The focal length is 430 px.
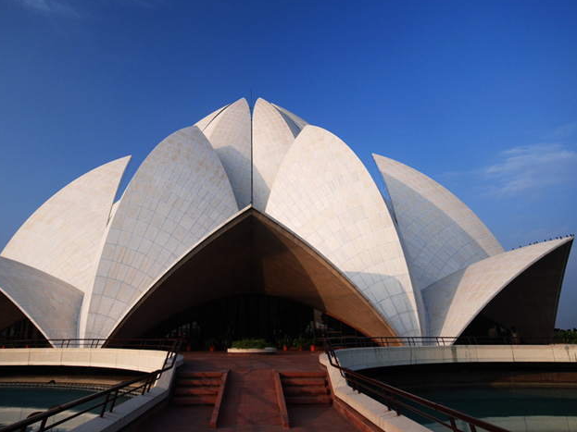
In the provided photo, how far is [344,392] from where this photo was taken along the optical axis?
9338mm

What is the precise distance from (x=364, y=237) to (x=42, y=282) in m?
15.8

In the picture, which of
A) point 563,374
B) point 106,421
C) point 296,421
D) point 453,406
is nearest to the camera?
point 106,421

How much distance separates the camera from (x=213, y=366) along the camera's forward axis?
42.6ft

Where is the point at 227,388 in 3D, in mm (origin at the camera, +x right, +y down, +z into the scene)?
(-1518, 4226, 10440)

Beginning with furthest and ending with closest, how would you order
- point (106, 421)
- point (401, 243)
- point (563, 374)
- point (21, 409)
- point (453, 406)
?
point (401, 243), point (563, 374), point (453, 406), point (21, 409), point (106, 421)

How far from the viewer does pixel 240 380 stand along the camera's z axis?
11.2 m

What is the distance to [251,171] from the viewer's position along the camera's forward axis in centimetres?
2778

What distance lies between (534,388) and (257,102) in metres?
26.9

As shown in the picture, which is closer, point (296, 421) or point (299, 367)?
point (296, 421)

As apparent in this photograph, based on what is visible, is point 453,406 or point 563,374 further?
point 563,374

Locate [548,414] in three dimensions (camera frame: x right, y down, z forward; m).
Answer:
(7.43, 5.72, 13.08)

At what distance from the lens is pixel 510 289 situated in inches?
962

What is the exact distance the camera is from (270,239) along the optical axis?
1973 cm

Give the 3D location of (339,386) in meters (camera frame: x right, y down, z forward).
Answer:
(1.13, 3.86, 9.86)

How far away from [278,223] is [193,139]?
31.9 feet

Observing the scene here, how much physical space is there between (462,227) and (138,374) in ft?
68.1

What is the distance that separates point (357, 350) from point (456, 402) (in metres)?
3.68

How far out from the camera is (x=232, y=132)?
3164cm

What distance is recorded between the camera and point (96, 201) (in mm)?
26434

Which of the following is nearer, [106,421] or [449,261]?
[106,421]

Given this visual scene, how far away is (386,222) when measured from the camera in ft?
71.6

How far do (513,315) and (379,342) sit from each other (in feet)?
32.9
